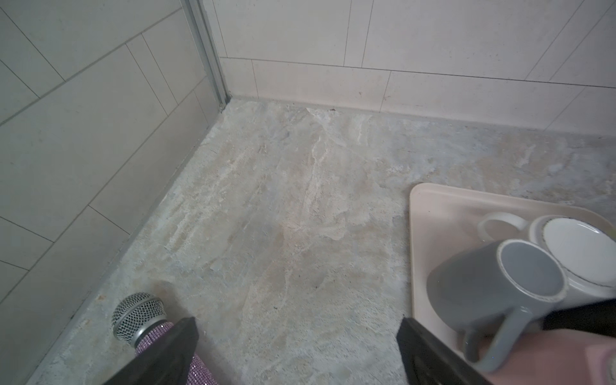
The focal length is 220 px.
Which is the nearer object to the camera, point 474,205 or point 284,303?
point 284,303

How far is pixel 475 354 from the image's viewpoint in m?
0.219

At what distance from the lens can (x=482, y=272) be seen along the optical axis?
0.647ft

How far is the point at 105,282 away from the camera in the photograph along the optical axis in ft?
0.994

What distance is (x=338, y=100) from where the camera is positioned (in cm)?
51.6

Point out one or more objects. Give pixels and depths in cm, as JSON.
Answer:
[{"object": "sparkly microphone", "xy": [140, 317], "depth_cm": 23.5}]

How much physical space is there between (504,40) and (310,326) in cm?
53.3

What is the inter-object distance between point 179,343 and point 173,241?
0.292m

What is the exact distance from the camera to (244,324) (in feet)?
0.875

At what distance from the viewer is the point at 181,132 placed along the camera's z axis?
1.562ft

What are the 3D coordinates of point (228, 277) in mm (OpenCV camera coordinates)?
(-95, 94, 299)

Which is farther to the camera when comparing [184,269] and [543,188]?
[543,188]

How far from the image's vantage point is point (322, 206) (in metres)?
0.355

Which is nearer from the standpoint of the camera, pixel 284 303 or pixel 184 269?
pixel 284 303

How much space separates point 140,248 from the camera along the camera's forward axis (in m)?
0.328

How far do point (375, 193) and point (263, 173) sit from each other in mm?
201

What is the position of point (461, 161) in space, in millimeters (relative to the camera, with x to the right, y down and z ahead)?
(301, -75, 393)

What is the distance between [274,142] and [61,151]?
31.3 cm
